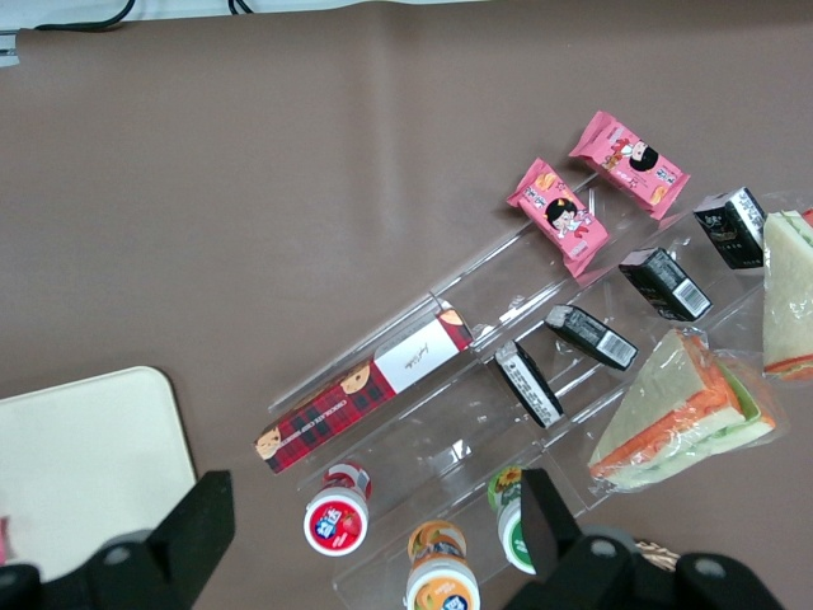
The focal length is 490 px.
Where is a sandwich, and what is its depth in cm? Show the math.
Pixel: (789, 234)
Edges: (788, 212), (788, 379)
Apparent size = 379 − 212 = 167 px
Actual size ≈ 14.4 cm
Distance = focal length × actual size ÷ apparent size = 490 × 14.4 ÷ 167 = 42.3 cm
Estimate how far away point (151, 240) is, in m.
0.578
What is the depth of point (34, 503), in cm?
58.1
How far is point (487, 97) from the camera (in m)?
0.575
